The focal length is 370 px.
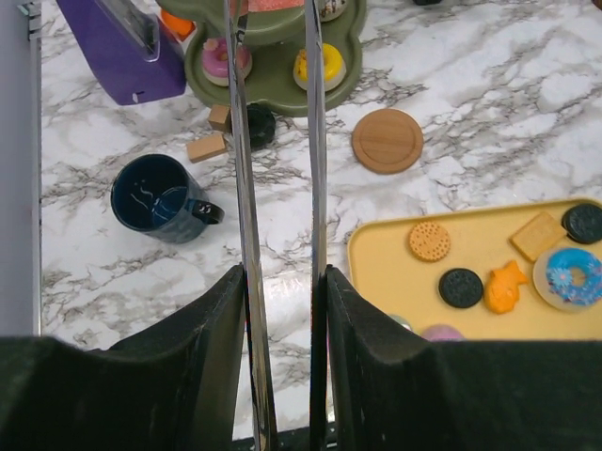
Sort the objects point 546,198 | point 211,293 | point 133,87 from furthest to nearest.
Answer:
point 133,87
point 546,198
point 211,293

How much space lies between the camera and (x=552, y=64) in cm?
48.2

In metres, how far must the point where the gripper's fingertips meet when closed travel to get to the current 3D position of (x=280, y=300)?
0.30

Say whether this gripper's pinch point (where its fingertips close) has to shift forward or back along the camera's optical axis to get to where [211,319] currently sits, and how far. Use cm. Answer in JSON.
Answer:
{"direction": "back", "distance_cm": 5.8}

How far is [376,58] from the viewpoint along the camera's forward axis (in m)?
0.51

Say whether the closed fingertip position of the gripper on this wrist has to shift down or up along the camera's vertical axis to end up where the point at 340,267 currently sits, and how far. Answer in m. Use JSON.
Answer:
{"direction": "down", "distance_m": 0.026}

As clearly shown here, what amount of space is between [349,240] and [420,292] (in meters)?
0.10

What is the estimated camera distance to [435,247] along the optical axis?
423 mm

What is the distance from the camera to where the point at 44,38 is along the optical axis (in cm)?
57.8

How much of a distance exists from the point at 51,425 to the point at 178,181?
1.475ft

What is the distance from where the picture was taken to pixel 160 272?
1.516ft

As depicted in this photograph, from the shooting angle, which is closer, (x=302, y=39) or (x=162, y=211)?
(x=162, y=211)

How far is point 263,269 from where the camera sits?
0.45 m

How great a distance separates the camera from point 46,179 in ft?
1.68

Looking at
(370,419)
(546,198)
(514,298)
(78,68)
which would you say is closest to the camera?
(370,419)

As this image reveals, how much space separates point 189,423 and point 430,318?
386 millimetres

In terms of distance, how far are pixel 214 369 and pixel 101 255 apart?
1.491 feet

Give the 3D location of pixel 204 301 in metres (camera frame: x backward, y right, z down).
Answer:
(-0.105, -0.028, 0.020)

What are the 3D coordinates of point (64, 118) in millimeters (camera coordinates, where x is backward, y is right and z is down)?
(-535, -351, -163)

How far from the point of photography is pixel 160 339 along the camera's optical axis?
78 millimetres

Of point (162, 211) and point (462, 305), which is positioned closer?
point (462, 305)

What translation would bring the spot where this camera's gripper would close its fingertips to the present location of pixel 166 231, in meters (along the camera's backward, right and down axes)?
(-0.251, -0.143, -0.017)

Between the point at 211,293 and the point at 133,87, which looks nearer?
the point at 211,293

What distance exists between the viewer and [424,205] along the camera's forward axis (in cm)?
45.1

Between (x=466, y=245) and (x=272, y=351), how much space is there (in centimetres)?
25.8

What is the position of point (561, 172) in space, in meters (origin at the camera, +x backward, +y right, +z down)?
(-0.445, 0.315, -0.070)

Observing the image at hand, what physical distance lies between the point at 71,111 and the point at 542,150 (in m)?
0.65
